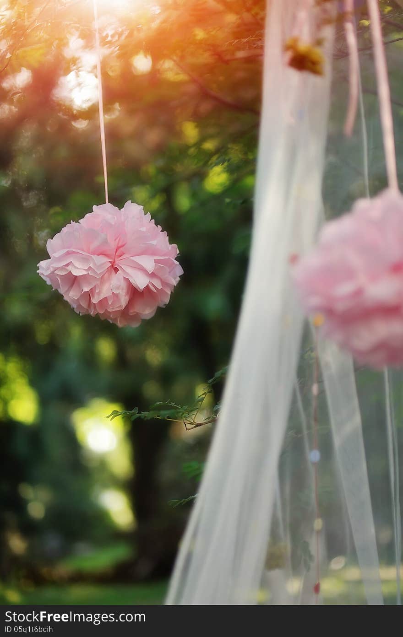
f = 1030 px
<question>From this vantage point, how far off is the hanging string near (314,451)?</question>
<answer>2.01 m</answer>
